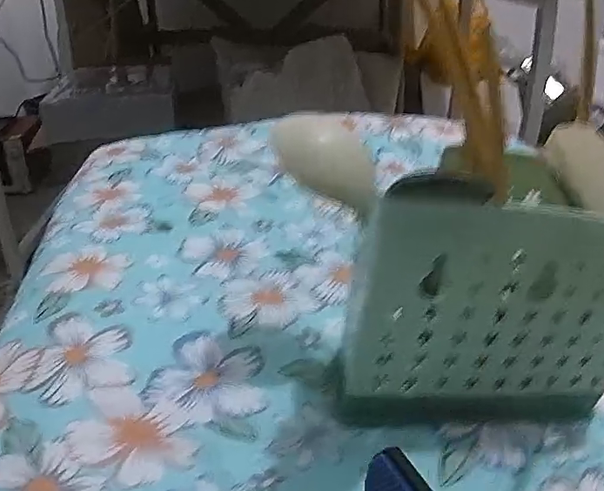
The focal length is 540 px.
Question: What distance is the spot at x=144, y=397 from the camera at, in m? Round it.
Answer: 0.28 m, roughly.

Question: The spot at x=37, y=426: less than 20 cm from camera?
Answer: no

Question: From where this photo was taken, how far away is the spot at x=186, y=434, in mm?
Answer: 267 mm or so.

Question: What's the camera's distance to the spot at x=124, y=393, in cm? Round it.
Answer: Looks like 28 cm.

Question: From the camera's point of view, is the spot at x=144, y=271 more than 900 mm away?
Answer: no

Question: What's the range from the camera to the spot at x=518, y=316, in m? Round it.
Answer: Approximately 0.26 m.

